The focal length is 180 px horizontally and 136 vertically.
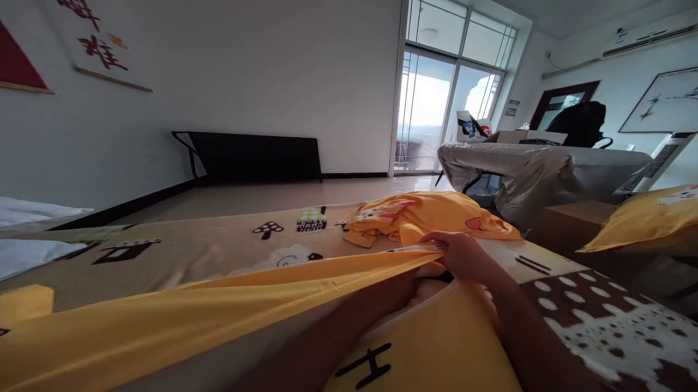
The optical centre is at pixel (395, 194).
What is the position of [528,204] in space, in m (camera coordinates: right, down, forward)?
(0.767, 0.078, 1.014)

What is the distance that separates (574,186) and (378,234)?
100.6 centimetres

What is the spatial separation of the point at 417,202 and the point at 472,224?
0.669ft

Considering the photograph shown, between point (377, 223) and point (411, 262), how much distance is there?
316 mm

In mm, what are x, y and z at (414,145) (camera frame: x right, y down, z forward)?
(318, -1111, 3020)

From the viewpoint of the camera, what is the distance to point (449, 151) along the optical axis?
147.6cm

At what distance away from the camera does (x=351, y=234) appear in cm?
56.4

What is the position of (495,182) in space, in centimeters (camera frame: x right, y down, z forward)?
(123.8, -20.5, 218.4)

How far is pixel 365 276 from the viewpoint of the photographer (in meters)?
0.215

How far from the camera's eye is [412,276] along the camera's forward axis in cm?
26.0

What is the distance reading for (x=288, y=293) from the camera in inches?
7.67

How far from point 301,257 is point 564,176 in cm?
117.6

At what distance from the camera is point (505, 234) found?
1.938 feet

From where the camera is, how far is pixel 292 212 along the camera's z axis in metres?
0.733

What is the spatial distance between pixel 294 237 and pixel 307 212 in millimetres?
199

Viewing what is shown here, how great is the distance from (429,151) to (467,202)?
4.341m

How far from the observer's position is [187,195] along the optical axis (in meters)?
1.633

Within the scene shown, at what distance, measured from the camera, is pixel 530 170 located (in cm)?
93.2
